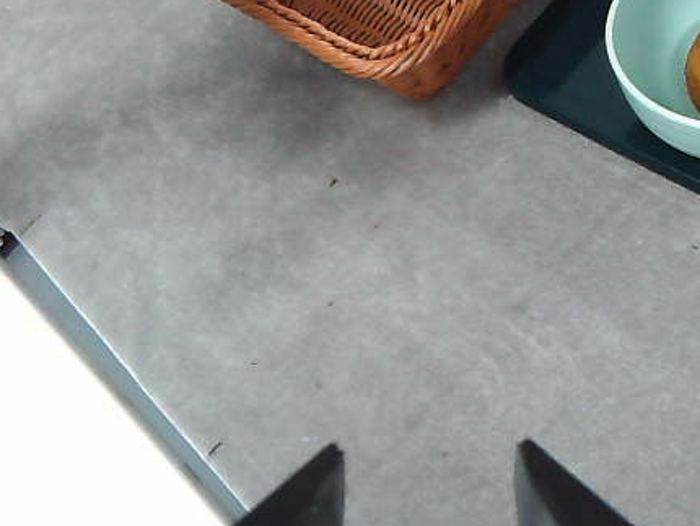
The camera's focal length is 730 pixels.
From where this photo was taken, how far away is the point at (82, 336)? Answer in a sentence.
Measured from the camera, the point at (82, 336) is 43.7 centimeters away.
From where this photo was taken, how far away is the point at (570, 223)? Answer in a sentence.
Measured from the camera, the point at (570, 223) is 35.1 centimeters away.
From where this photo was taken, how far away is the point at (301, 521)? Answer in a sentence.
Measured from the camera, the point at (301, 521) is 9.4 centimeters away.
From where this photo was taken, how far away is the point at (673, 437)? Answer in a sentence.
Measured from the camera, the point at (673, 437) is 28.8 centimeters away.
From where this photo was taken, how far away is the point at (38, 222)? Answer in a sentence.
Measured from the camera, the point at (38, 222) is 49.3 centimeters away.
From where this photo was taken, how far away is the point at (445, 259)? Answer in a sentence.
Measured from the camera, the point at (445, 259) is 36.8 centimeters away.
